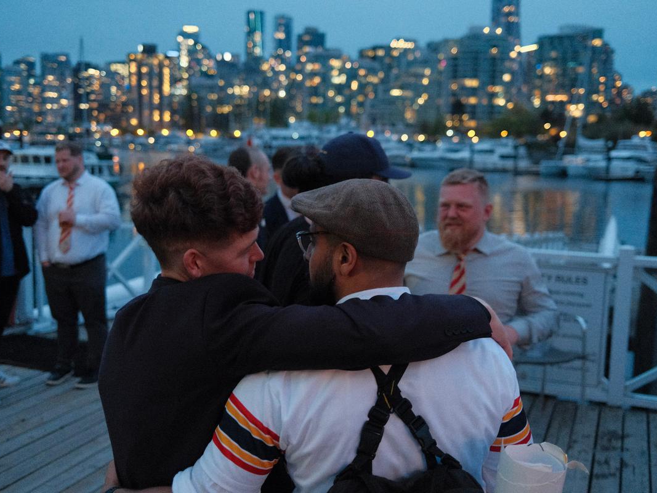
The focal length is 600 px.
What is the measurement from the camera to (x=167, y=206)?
4.27ft

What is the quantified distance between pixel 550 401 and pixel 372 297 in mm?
3888

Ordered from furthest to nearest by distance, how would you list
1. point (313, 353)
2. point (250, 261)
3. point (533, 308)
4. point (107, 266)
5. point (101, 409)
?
point (107, 266)
point (101, 409)
point (533, 308)
point (250, 261)
point (313, 353)

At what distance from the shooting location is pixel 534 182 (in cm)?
5139

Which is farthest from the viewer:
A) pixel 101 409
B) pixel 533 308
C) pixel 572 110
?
pixel 572 110

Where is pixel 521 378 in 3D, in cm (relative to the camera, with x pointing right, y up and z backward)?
(153, -105, -475)

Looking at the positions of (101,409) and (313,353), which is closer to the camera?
(313,353)

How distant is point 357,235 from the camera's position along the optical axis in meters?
1.30

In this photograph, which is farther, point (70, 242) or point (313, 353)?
point (70, 242)

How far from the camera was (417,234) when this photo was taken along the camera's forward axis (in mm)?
1346

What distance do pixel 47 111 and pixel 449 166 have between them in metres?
56.4

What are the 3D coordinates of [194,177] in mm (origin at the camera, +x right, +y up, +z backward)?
(-291, 150, -1292)

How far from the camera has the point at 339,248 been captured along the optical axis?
1336 millimetres

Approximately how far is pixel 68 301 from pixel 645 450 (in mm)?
4300

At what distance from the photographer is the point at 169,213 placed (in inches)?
51.2

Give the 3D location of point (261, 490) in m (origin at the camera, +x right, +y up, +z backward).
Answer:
(-0.16, -0.59, -1.44)

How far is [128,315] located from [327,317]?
1.56 ft

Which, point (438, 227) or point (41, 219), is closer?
point (438, 227)

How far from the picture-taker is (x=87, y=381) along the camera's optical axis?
467cm

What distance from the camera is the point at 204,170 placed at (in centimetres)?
131

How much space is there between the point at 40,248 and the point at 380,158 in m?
3.31

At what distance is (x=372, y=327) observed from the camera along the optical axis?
45.2 inches

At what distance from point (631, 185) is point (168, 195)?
2008 inches
